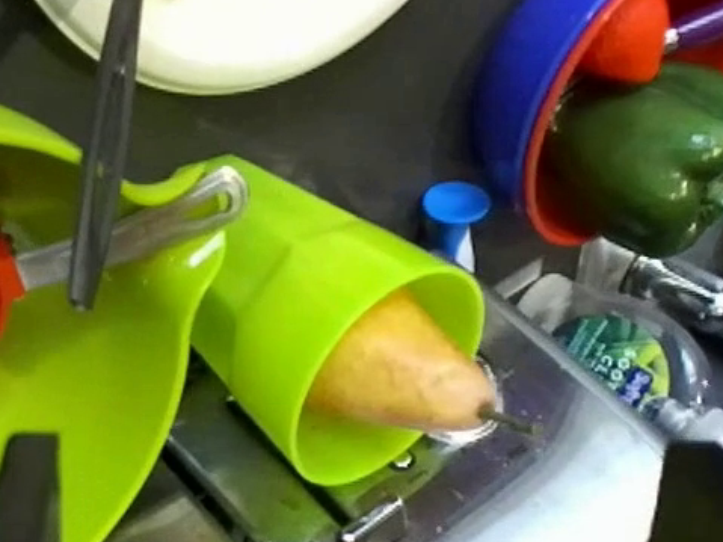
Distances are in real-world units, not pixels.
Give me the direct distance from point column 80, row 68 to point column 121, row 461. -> 0.128 metres
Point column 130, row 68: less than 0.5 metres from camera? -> Yes
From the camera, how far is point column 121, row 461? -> 0.343 metres
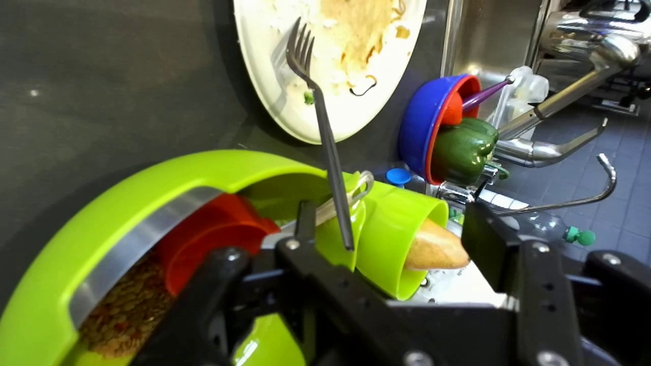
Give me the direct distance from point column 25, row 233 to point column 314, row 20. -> 0.206 metres
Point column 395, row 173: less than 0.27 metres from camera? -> No
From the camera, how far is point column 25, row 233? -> 0.170 metres
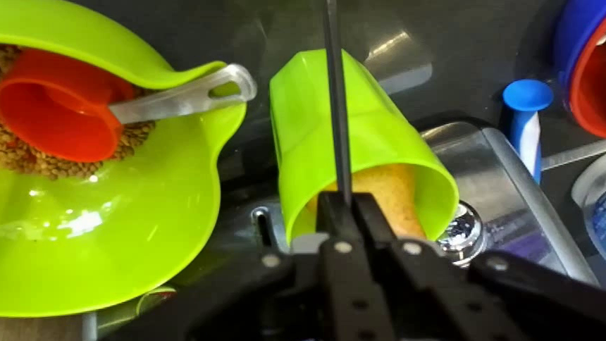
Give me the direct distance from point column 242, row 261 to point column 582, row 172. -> 0.424 metres
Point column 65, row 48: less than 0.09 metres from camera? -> No
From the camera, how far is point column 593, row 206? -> 0.451 metres
